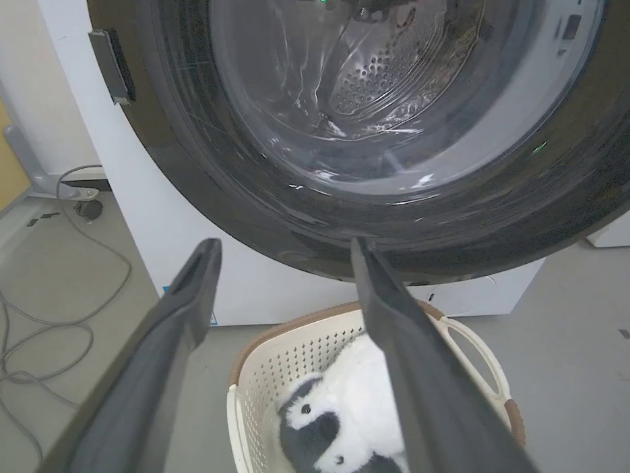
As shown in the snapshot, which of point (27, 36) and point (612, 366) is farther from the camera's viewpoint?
point (27, 36)

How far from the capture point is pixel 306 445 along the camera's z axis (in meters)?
0.40

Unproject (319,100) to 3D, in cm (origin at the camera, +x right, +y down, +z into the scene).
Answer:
(0.5, -16.1, 38.4)

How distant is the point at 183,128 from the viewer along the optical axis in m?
0.32

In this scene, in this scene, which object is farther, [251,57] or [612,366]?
[612,366]

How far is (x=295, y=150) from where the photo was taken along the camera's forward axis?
400 millimetres

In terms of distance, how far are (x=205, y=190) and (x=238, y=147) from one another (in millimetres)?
61

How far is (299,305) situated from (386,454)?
239mm

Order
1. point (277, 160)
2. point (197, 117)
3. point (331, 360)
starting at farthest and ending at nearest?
point (331, 360) → point (277, 160) → point (197, 117)

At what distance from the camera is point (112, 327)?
625 millimetres

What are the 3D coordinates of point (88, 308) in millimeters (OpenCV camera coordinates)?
(-477, 153, 658)

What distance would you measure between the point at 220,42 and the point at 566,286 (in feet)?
2.59

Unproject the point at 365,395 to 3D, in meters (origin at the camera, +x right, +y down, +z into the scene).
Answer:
(0.061, 0.195, 0.411)

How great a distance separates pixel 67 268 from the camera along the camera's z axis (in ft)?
2.45

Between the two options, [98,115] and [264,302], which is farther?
[264,302]

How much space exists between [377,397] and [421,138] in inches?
12.56

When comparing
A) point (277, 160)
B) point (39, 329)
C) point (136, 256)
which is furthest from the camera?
point (136, 256)

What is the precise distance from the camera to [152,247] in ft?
1.49

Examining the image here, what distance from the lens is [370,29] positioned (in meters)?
0.34

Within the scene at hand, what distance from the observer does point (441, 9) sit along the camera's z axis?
331 mm

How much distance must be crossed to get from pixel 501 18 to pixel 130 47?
0.36 meters

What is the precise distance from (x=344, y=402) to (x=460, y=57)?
42.5cm

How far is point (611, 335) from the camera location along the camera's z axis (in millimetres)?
617
